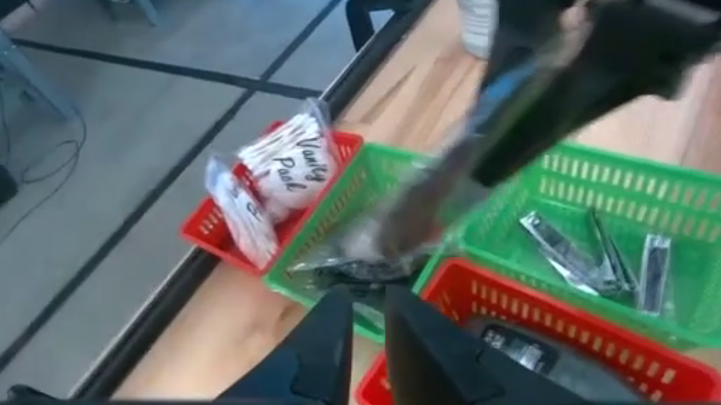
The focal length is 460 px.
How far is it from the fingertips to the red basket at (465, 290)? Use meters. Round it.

0.22 m

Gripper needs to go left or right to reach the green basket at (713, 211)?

right

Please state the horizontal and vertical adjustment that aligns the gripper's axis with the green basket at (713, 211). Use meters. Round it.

0.23 m right / 0.04 m down

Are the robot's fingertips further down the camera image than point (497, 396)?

no

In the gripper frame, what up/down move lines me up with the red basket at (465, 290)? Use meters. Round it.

0.09 m down

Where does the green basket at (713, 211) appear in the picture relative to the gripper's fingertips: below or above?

above

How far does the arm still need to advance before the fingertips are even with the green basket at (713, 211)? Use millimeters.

178 mm

